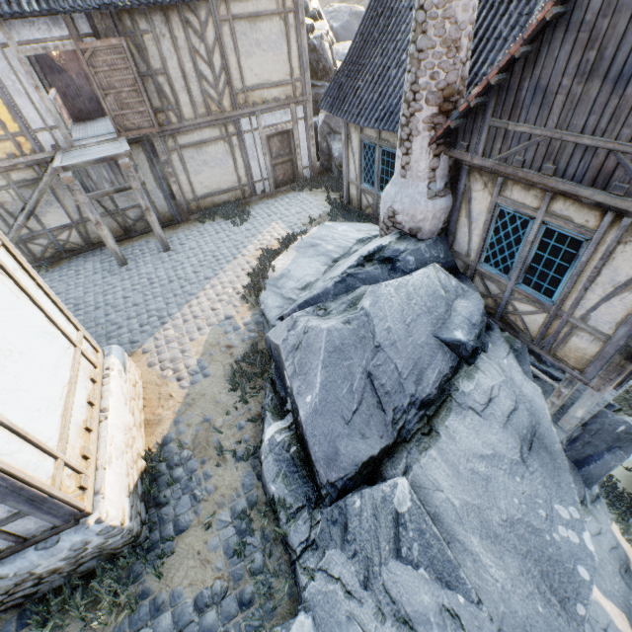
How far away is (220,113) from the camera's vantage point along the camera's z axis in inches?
418

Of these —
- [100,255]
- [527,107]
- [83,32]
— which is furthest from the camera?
[100,255]

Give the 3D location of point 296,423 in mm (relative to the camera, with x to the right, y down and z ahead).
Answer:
(-315, 1754, 5172)

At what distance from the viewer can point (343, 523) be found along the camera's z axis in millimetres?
4242

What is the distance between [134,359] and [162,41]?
897 cm

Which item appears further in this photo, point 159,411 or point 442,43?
point 159,411

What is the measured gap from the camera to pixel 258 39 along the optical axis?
10.0 m

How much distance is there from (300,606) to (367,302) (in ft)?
13.9

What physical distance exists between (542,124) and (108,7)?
33.4ft

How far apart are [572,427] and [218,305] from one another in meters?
9.61

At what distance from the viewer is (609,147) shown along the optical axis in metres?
3.93

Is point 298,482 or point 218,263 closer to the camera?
point 298,482

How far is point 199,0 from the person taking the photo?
8.46 metres

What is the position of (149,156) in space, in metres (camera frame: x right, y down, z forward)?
(-5.42, -5.20, 10.30)

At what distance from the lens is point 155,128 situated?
9.68m

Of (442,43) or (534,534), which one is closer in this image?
(534,534)

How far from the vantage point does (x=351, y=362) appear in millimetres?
5043

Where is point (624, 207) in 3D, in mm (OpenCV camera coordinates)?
(3929, -1377, 4023)

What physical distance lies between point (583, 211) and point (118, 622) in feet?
27.3

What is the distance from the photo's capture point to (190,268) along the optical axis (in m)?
9.65

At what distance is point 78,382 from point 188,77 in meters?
9.66

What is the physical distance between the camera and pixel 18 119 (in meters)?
8.45

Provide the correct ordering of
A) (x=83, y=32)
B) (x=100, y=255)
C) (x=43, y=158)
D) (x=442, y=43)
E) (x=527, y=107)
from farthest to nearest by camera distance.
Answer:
(x=100, y=255)
(x=43, y=158)
(x=83, y=32)
(x=442, y=43)
(x=527, y=107)
